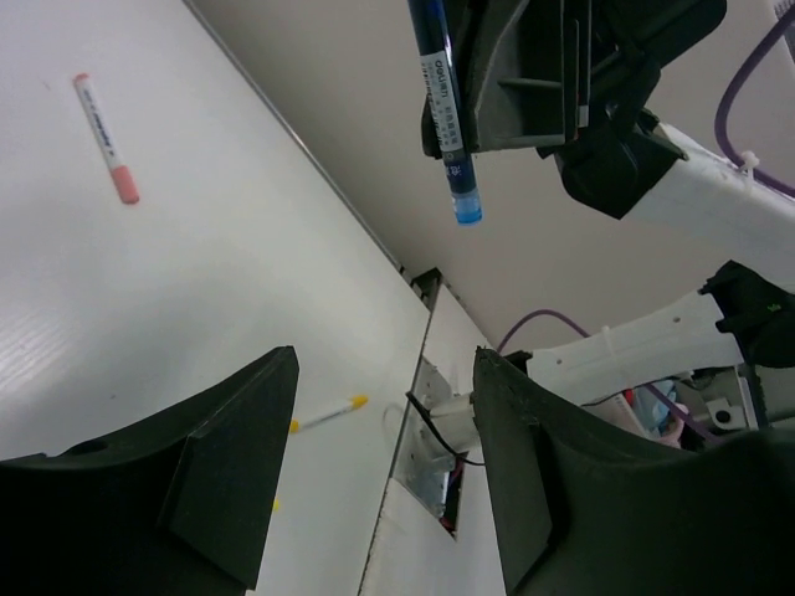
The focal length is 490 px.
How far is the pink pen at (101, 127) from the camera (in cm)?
43.8
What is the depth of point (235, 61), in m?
0.64
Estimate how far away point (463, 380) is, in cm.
76.9
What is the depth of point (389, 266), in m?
0.74
